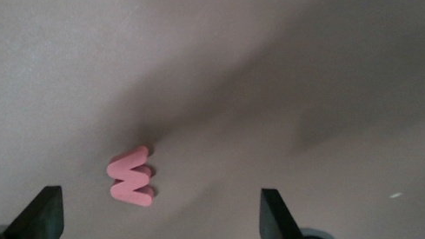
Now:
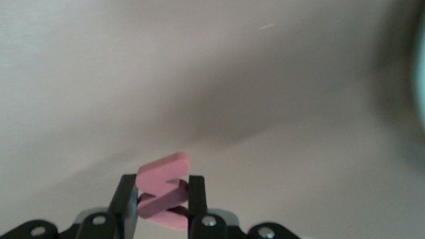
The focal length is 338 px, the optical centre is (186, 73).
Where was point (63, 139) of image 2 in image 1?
[87, 118]
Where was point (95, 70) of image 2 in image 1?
[106, 33]
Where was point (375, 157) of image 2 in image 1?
out of view
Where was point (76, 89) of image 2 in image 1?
[90, 58]
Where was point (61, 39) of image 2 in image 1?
[62, 5]
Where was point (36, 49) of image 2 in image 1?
[39, 22]
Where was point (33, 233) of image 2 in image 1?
on the gripper
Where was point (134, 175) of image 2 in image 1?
on the gripper
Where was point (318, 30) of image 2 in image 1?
out of view
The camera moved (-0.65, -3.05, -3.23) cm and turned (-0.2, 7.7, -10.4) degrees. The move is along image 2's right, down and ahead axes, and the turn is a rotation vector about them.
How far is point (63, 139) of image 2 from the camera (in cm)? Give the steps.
Same point in image 1: (87, 118)
Lens distortion: small
With the camera's turn undone = (87, 118) rotated by (0.2, -7.7, 10.4) degrees = (29, 95)
Parallax in y = 95 − 139 = -44 px
Pixels from centre = 95 − 73 = 22 px
Depth = (focal length × move down − pixels from centre × move ahead) ÷ parallax = (338 × (-3.05) − 22 × (-3.23)) ÷ (-44) = (-1030.9 − (-71.06)) ÷ (-44) = -959.84 ÷ (-44) = 21.8 cm
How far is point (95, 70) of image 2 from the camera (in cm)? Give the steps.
Same point in image 1: (106, 33)
Lens distortion: small
With the camera's turn undone = (106, 33) rotated by (0.2, -7.7, 10.4) degrees = (66, 12)
Parallax in y = 12 − 70 = -58 px
Pixels from centre = 12 − 73 = -61 px
Depth = (focal length × move down − pixels from centre × move ahead) ÷ parallax = (338 × (-3.05) − (-61) × (-3.23)) ÷ (-58) = (-1030.9 − 197.03) ÷ (-58) = -1227.93 ÷ (-58) = 21.2 cm
